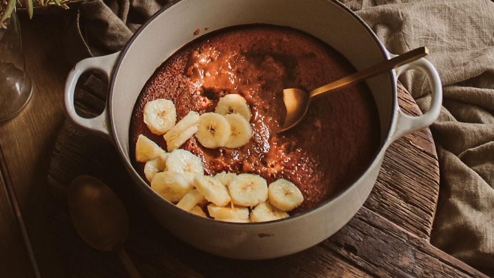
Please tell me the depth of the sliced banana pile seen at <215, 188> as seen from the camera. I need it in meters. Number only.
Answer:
0.621
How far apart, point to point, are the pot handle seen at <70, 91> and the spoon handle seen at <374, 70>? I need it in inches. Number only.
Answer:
9.8
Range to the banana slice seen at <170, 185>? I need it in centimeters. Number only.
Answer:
63.0
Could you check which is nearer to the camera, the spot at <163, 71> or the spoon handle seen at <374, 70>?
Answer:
spoon handle seen at <374, 70>
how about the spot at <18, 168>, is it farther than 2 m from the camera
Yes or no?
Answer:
no
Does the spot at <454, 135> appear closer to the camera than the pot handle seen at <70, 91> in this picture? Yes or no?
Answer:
no
